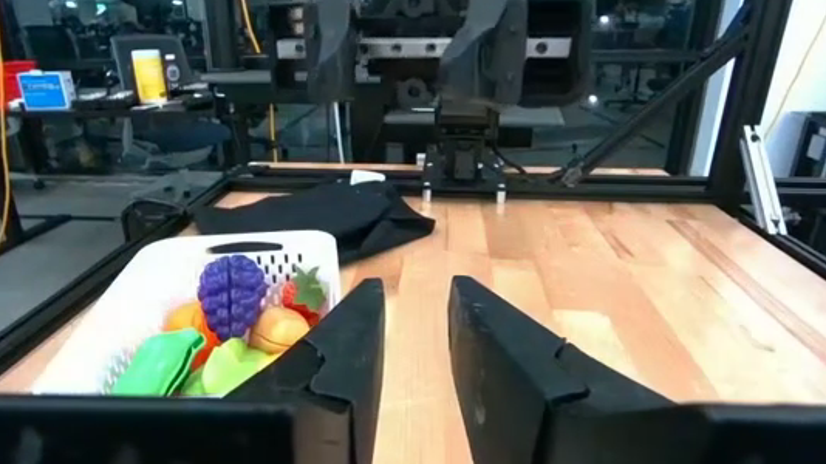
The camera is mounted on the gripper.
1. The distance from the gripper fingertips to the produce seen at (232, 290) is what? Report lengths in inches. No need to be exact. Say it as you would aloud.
Eleven inches
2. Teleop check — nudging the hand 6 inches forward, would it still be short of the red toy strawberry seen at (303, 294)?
Yes
